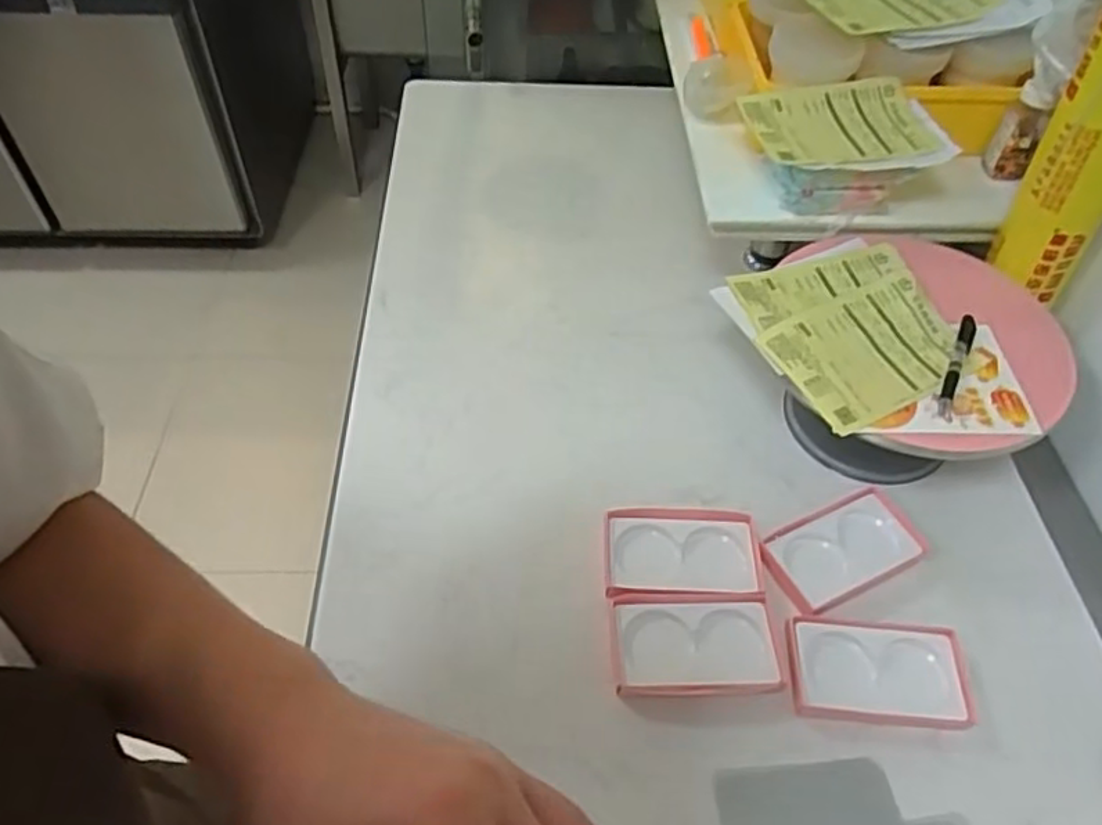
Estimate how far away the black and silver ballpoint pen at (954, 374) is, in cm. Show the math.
Edges: (971, 315), (940, 417)
Real size parallel to the image plane: about 10.0 cm
Size in pixels = sqrt((971 - 940)^2 + (417 - 315)^2) = 107 px
Focal length: about 800 px
Distance = focal length * real size / size in pixels = 800 * 10.0 / 107 = 74.8 cm
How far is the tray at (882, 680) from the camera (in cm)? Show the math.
Edges: (790, 668), (968, 683)
Real size parallel to the image plane: about 15.5 cm
Size in pixels = sqrt((968 - 790)^2 + (683 - 668)^2) = 179 px
Distance = focal length * real size / size in pixels = 800 * 15.5 / 179 = 69.3 cm
